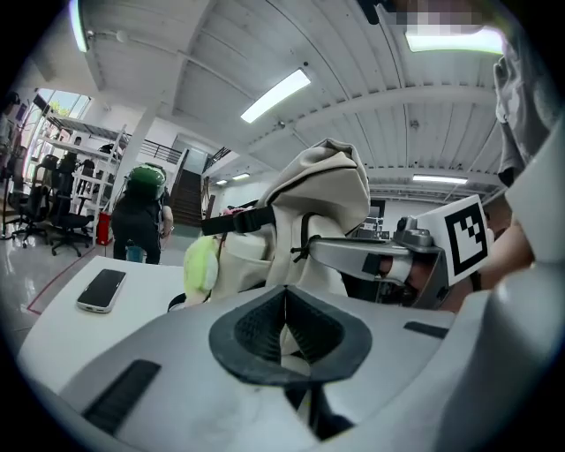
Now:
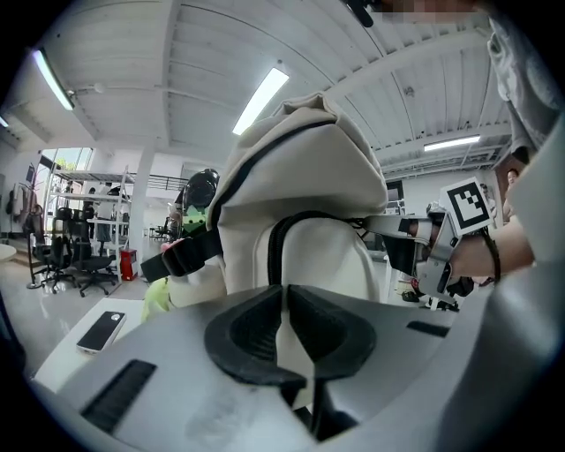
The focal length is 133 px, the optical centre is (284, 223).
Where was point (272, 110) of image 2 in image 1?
[283, 106]
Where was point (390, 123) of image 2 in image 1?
[388, 147]
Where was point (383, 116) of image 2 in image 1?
[384, 139]
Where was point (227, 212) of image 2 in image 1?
[284, 199]
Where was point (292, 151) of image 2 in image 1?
[331, 178]
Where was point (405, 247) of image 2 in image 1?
moved
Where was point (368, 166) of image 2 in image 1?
[362, 193]
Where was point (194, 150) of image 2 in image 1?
[195, 124]
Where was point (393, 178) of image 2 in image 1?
[377, 197]
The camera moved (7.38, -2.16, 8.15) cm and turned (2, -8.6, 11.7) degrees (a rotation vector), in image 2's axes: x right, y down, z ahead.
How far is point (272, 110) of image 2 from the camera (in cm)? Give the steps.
Match in image 1: (283, 106)
Lens distortion: too large to triangulate
Depth ≈ 173.9 cm
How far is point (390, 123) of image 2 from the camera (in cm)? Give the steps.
Match in image 1: (388, 147)
Lens distortion: too large to triangulate
Depth ≈ 163.2 cm
